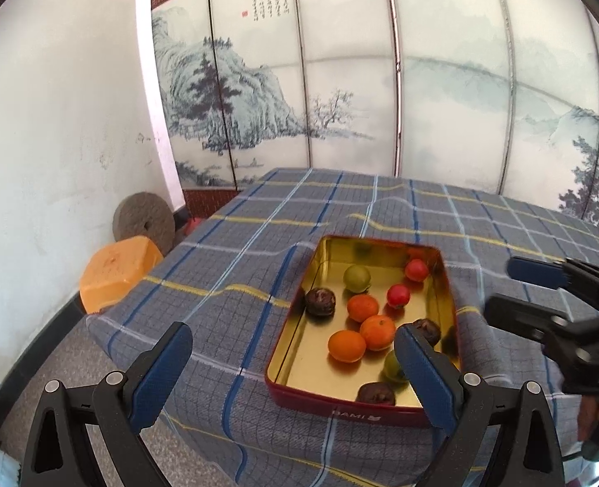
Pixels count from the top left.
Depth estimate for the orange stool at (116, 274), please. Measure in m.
0.655

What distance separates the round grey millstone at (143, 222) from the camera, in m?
1.394

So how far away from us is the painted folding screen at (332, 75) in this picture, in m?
0.957

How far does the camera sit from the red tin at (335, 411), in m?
0.181

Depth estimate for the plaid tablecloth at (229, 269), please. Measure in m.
0.394

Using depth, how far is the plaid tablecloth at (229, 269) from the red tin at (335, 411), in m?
0.275

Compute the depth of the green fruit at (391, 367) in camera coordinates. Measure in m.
0.213

